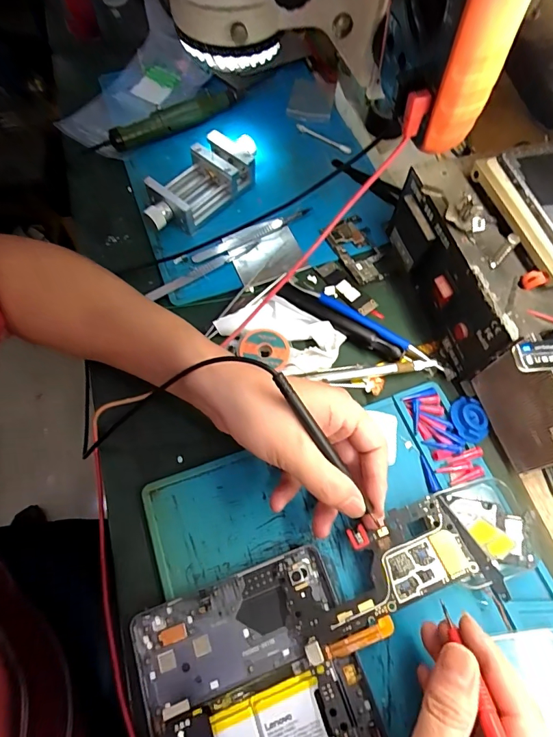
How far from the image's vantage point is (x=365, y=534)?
0.922ft

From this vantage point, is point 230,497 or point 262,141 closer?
point 230,497

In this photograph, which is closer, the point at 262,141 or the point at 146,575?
the point at 146,575

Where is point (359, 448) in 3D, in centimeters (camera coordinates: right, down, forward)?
(5.6, 5.4, 27.9)

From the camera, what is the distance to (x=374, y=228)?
41.5 centimetres

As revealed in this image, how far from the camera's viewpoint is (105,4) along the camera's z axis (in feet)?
1.824

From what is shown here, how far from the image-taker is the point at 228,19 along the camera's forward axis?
0.300 meters

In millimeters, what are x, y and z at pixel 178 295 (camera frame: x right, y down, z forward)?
(-88, -67, 375)

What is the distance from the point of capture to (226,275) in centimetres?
38.9

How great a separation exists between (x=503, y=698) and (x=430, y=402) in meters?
0.190

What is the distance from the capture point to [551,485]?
1.034 feet

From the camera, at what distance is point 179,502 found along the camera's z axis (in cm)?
30.0

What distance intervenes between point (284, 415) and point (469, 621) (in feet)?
0.494

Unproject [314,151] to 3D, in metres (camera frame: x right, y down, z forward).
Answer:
(0.042, -0.241, 0.458)

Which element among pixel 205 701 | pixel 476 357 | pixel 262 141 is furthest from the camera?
pixel 262 141

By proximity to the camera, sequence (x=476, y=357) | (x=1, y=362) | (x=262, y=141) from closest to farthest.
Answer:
(x=476, y=357)
(x=262, y=141)
(x=1, y=362)

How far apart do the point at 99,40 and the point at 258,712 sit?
77.3 centimetres

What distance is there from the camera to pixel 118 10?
22.61 inches

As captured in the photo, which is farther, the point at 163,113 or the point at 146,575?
the point at 163,113

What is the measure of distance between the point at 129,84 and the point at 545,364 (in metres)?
0.525

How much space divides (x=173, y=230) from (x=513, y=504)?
37.0cm

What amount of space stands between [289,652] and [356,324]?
0.245m

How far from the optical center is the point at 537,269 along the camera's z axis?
0.923 feet
